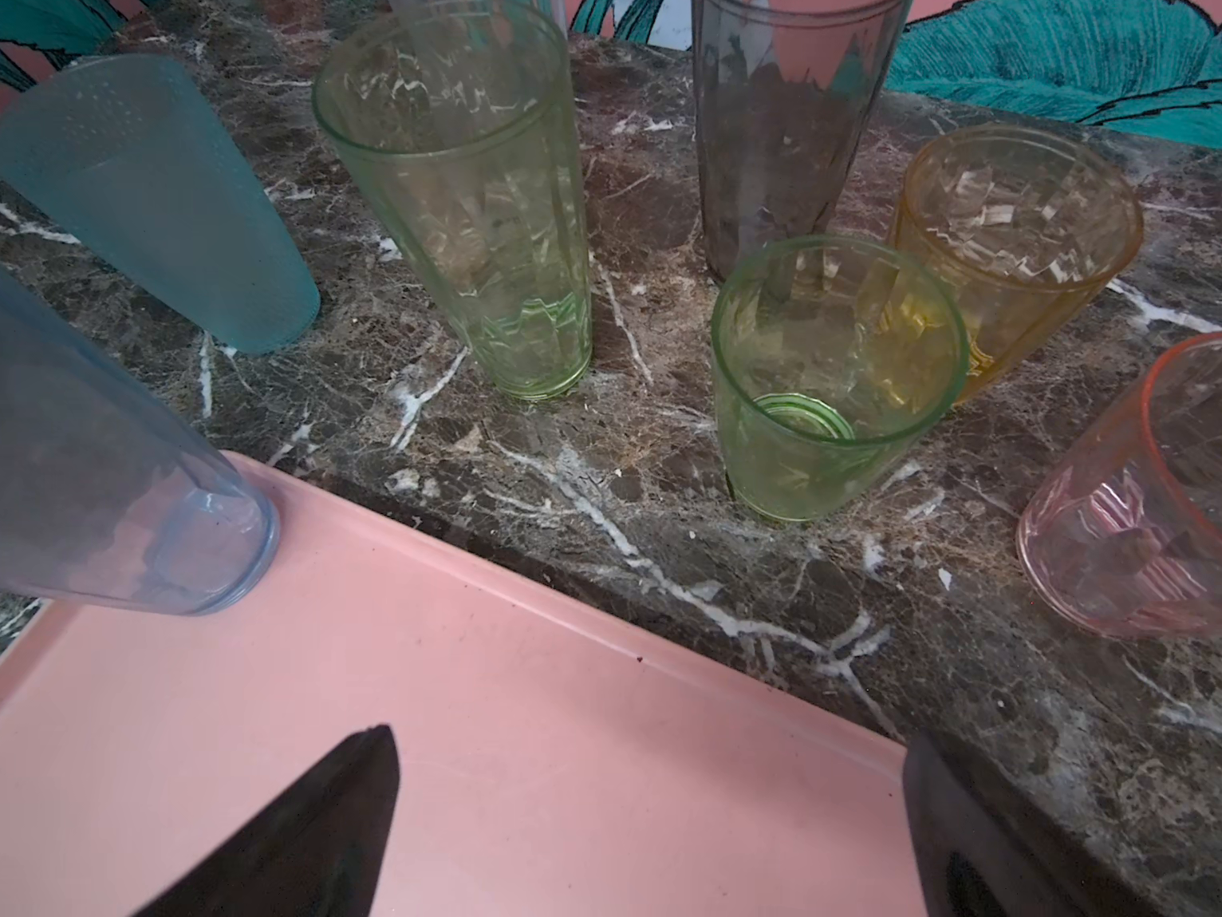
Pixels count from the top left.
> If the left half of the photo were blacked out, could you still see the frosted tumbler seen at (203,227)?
no
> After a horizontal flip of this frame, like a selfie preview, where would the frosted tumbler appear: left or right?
right
